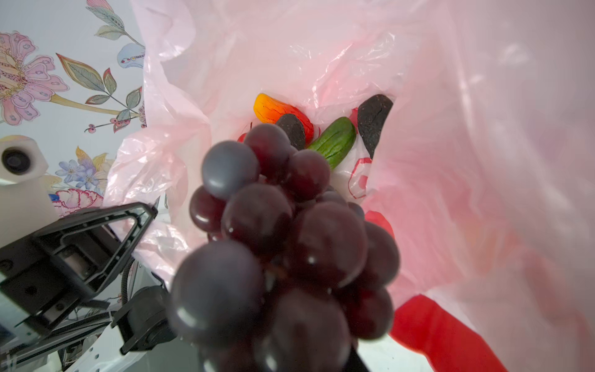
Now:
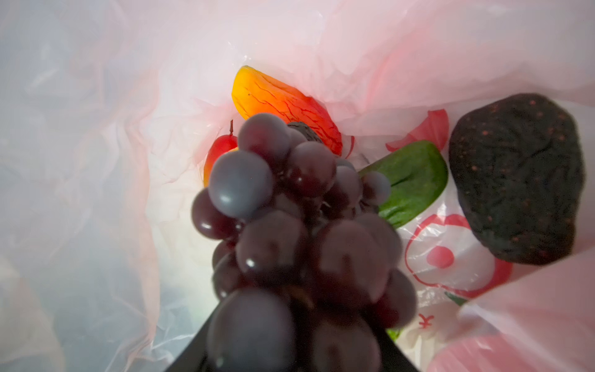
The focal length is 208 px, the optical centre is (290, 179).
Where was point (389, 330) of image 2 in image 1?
on the gripper
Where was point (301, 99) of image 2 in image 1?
[291, 108]
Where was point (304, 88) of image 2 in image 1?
[292, 101]
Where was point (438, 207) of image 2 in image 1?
[360, 155]
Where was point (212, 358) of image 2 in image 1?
on the gripper
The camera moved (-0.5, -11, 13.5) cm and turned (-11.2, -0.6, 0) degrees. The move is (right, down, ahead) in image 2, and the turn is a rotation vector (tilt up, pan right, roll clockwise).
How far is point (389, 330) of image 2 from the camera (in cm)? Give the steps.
Match in image 1: it moves with the camera, so can't triangulate
Depth ≈ 7.2 cm
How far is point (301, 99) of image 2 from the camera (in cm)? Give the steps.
Match in image 1: (291, 108)
Lens distortion: small
With the camera's turn undone = (291, 108) rotated by (11.2, 0.6, 0) degrees = (293, 59)
Parallax in y = 59 − 99 = -40 px
Pixels from centre = 59 − 179 = -120 px
Depth = (focal length × move down − pixels from centre × move ahead) ÷ parallax = (208 × (-11) − (-120) × 13.5) ÷ (-40) = (-2288 − (-1620)) ÷ (-40) = -668 ÷ (-40) = 16.7 cm
